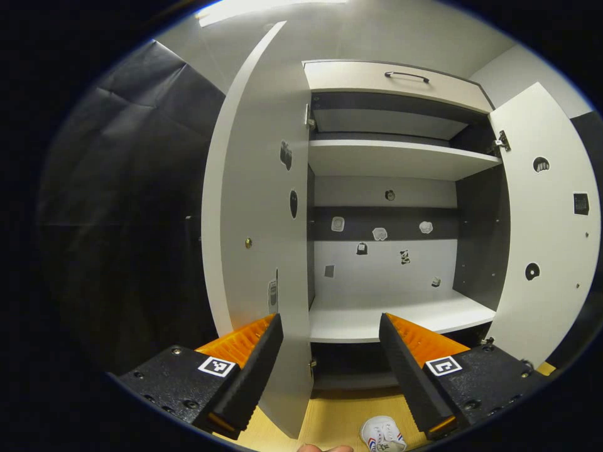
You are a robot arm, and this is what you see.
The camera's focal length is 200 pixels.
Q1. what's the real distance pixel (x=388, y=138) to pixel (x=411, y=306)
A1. 58 centimetres.

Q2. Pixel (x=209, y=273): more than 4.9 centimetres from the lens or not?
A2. Yes.

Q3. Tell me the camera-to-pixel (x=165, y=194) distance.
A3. 60 centimetres.

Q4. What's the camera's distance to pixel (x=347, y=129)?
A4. 57 centimetres.

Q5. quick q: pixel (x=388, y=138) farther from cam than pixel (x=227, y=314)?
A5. Yes.

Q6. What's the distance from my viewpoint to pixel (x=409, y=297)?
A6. 50 centimetres.

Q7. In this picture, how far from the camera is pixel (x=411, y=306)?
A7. 44 centimetres.

